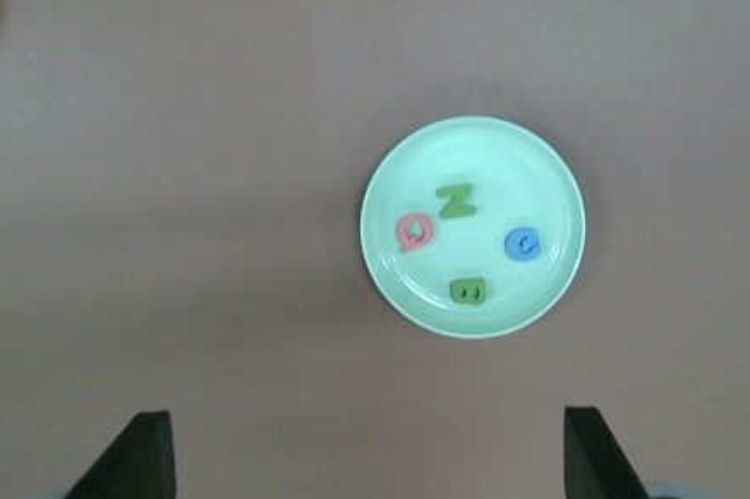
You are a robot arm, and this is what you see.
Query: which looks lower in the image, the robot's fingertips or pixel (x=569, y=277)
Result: the robot's fingertips
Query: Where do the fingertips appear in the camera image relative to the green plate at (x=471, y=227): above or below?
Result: below
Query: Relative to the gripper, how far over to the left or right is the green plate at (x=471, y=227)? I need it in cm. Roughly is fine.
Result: right by 7cm
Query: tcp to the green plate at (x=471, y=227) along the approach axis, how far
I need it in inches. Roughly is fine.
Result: ~17in
